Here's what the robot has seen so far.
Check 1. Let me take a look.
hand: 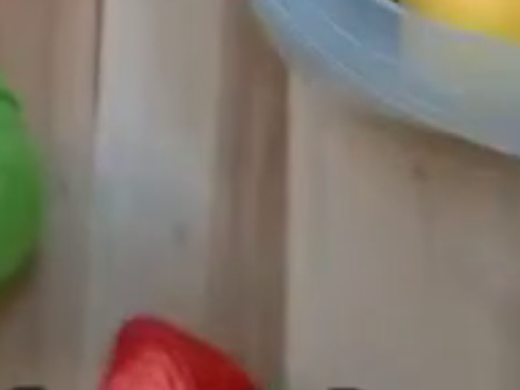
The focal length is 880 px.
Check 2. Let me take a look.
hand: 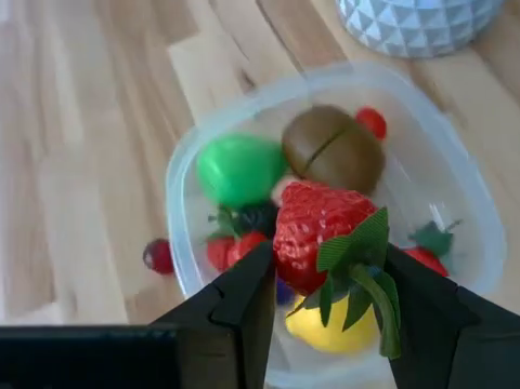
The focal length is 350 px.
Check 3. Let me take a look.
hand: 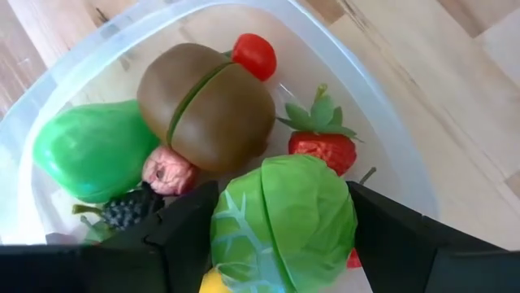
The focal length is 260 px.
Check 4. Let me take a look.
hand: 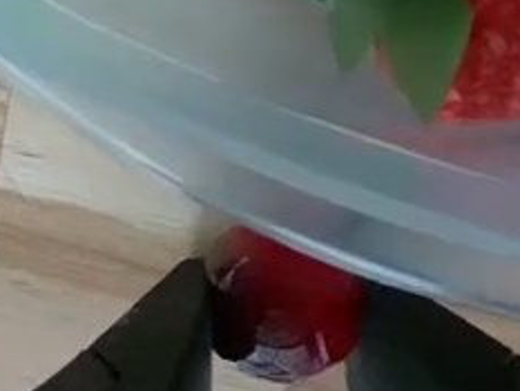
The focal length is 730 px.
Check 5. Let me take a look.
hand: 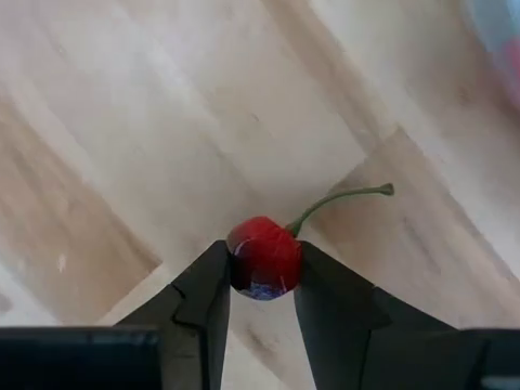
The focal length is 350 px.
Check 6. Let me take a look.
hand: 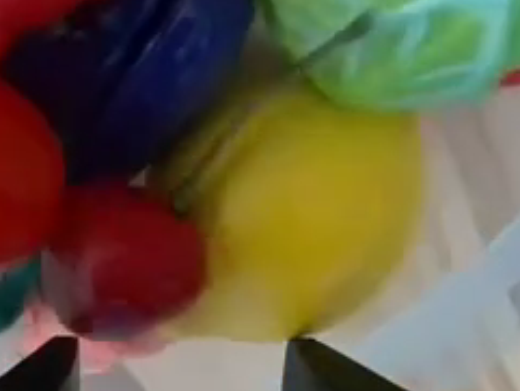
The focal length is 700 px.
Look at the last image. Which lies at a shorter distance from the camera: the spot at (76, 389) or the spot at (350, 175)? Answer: spot at (76, 389)
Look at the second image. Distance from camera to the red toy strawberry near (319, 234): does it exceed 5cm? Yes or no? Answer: Yes.
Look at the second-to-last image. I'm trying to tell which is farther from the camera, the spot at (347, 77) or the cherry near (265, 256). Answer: spot at (347, 77)
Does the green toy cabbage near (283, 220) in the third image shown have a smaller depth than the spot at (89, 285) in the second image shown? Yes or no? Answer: Yes.
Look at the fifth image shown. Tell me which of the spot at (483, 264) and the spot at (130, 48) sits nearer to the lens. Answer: spot at (130, 48)
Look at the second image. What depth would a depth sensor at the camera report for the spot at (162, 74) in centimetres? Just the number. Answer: 30.2
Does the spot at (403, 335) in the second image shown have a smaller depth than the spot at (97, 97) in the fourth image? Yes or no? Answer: Yes.
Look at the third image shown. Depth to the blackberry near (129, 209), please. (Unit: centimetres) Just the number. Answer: 11.8
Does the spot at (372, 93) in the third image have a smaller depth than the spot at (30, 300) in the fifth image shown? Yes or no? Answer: No.
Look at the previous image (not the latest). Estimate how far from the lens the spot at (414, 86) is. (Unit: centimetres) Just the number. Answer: 11.6
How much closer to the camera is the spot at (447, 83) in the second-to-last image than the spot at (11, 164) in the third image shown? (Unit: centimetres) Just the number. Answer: 5.4
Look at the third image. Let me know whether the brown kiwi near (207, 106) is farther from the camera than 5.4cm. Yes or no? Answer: Yes.
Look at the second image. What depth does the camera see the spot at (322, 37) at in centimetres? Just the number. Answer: 28.3
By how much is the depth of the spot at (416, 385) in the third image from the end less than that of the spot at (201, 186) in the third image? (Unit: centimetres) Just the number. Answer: 2.1
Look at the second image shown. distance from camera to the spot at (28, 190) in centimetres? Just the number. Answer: 28.6
